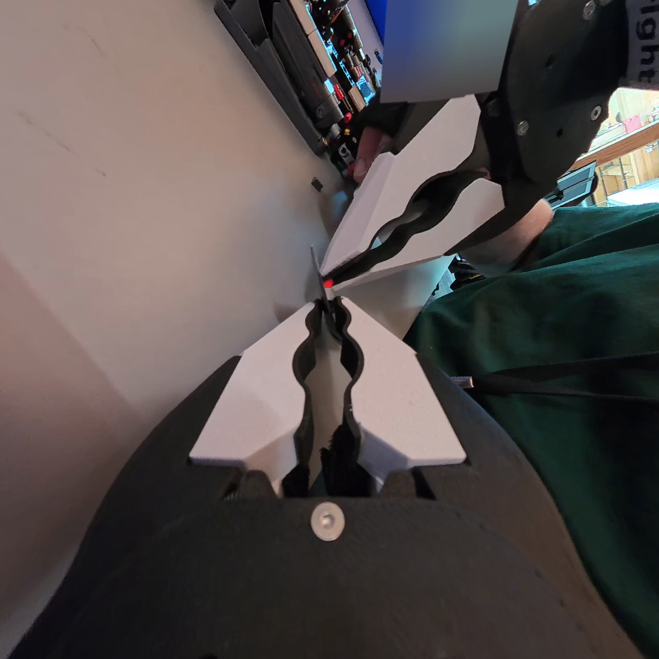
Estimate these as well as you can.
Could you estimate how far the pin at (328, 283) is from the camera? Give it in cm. 14.9 centimetres
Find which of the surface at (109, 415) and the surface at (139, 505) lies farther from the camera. the surface at (109, 415)
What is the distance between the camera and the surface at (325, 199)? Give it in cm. 22.4 centimetres
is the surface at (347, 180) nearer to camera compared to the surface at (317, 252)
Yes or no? no
